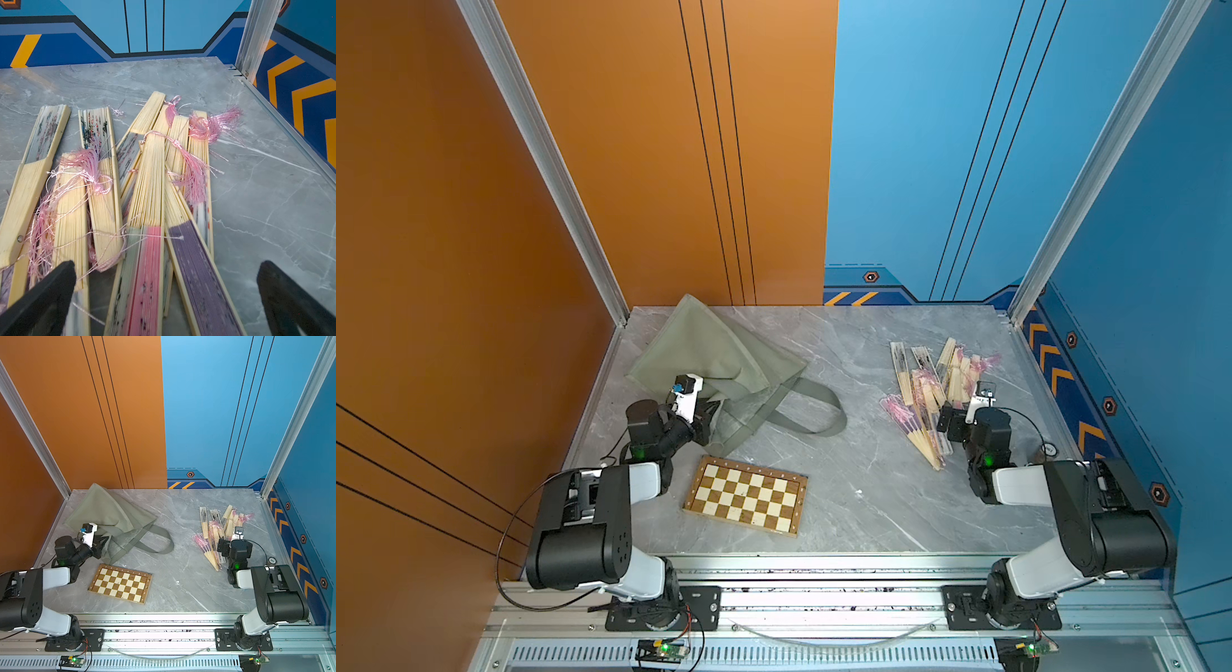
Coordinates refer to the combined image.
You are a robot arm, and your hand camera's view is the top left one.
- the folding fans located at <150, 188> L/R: Left.
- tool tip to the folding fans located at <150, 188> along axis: 0.081 m.
